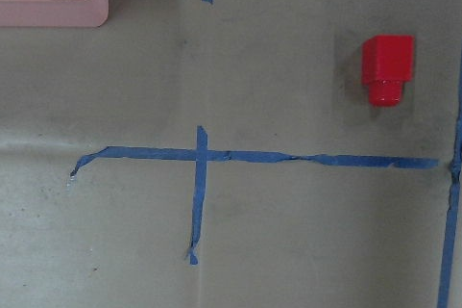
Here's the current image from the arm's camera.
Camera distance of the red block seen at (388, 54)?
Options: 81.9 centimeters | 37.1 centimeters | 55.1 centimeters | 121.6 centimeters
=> 37.1 centimeters
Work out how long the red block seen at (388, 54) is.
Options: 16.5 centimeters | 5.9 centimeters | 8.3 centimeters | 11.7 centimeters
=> 5.9 centimeters
